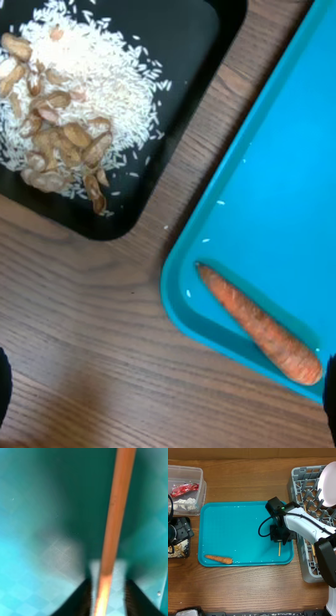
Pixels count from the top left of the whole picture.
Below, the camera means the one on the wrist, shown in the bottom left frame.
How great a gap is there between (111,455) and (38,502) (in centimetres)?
3.9

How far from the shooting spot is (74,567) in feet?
0.286

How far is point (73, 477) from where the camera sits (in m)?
0.067

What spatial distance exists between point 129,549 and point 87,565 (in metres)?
0.025

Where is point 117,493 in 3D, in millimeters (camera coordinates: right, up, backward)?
(14, 17, -64)

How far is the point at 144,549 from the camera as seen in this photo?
76mm

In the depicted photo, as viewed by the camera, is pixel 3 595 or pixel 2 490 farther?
pixel 3 595

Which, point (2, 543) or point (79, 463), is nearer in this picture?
point (79, 463)

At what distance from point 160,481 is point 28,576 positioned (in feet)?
0.282

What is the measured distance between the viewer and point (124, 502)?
0.066m

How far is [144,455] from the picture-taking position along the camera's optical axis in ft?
0.192

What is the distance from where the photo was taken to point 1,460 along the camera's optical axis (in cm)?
6.8

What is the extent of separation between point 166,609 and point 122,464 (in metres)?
0.089

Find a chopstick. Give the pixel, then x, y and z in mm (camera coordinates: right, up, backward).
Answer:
[116, 509], at (15, 10, -66)

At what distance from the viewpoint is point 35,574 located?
0.301 ft

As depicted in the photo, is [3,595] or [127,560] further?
[3,595]

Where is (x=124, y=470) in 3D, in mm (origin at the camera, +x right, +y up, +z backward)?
(17, 25, -60)

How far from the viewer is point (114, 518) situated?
0.068 m
